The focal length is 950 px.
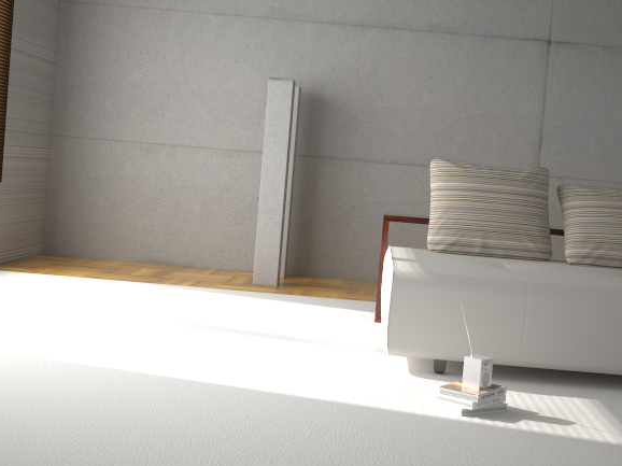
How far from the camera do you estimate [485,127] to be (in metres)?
8.53

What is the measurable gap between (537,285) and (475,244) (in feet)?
4.10

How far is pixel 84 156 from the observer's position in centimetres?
881

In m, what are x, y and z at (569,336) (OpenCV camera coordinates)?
(1.28, 0.51, 4.64)

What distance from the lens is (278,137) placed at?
25.3ft

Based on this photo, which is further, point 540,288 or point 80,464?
point 540,288

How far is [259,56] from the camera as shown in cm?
865

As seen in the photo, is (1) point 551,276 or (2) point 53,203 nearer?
(1) point 551,276

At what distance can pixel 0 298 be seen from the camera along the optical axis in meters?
6.15

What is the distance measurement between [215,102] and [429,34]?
2040 mm

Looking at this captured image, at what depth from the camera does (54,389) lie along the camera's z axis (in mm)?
3955

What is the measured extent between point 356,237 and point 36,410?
5.31m

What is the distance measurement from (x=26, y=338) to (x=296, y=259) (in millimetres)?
4016

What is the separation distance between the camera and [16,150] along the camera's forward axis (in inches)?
316

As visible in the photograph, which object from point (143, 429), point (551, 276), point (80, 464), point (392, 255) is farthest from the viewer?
point (392, 255)

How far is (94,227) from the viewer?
8.84m

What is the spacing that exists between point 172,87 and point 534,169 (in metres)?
3.83

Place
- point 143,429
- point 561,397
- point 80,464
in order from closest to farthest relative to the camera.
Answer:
point 80,464, point 143,429, point 561,397

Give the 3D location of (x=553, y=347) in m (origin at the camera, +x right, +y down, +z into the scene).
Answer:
(1.20, 0.56, 4.65)

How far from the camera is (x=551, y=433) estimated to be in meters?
3.79

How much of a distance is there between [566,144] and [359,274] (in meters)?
2.22

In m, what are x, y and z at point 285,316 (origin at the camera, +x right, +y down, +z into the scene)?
(-0.16, 0.55, 6.26)

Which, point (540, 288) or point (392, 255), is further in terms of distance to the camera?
point (392, 255)
